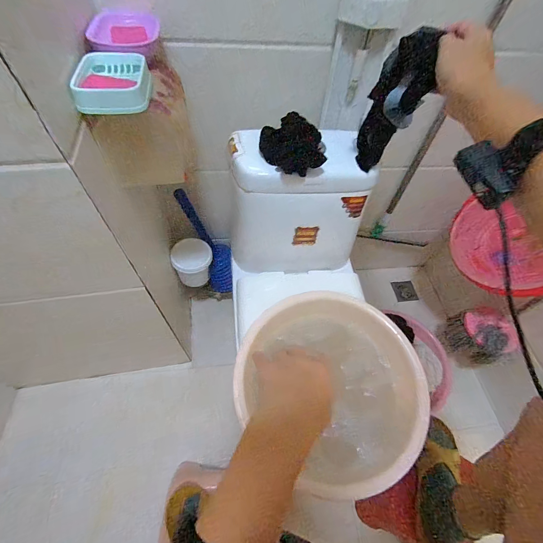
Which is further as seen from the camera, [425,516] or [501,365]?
[501,365]

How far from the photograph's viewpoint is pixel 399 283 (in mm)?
1324

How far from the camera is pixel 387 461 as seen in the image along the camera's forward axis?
49.5 cm

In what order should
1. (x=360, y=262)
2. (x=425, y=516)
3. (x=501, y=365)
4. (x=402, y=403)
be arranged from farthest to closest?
(x=360, y=262), (x=501, y=365), (x=425, y=516), (x=402, y=403)

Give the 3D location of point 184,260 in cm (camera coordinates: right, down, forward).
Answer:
(-27.8, -3.4, 90.5)

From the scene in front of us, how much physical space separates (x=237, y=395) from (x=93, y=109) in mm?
490

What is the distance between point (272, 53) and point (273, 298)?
59.7 centimetres

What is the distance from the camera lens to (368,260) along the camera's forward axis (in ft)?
4.420

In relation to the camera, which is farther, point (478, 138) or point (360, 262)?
point (360, 262)

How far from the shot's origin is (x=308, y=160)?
578 mm

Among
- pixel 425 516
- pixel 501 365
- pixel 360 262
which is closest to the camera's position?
pixel 425 516

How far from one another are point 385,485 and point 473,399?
0.777 m

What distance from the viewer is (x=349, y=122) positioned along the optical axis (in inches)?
27.24

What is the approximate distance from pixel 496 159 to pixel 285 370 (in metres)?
0.471

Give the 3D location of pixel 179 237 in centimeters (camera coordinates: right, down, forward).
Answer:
(-28.6, -10.7, 87.7)

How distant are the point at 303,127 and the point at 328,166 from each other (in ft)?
0.300

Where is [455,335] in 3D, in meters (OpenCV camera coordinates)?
(0.682, 0.237, 1.049)

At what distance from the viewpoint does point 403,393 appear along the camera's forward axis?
1.777 ft

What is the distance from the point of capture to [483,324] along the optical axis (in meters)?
0.973

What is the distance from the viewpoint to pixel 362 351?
0.590 meters

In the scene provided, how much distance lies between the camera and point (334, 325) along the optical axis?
2.006 ft

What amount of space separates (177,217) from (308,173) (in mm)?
453

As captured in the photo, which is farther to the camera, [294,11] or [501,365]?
[501,365]
